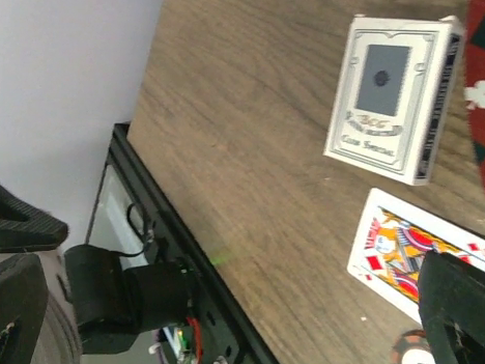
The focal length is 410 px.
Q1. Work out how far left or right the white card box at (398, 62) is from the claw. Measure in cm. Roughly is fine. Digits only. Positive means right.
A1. 10

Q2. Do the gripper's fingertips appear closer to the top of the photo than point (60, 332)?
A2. yes

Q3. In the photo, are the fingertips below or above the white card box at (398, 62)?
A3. below

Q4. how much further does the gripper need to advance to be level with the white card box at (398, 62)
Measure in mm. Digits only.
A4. 155

